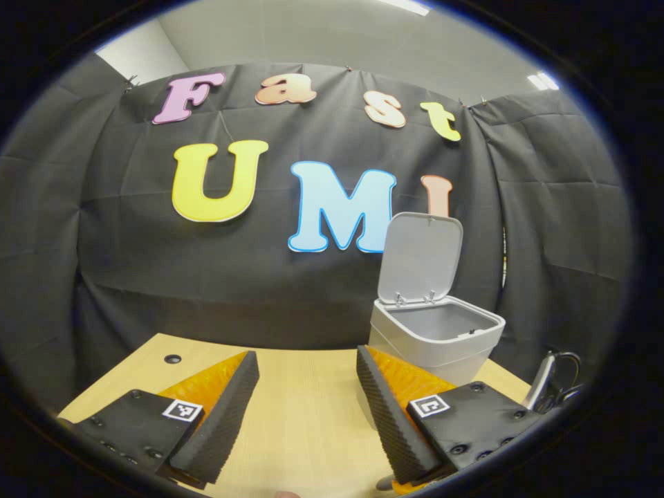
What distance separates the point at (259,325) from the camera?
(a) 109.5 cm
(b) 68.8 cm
b
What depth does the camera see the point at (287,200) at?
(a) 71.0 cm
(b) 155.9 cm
a
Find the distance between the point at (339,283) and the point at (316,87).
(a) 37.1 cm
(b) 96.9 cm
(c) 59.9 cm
b
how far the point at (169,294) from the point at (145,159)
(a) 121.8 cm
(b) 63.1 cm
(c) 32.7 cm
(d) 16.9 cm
b
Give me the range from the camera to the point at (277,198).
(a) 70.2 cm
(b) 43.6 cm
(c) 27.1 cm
a
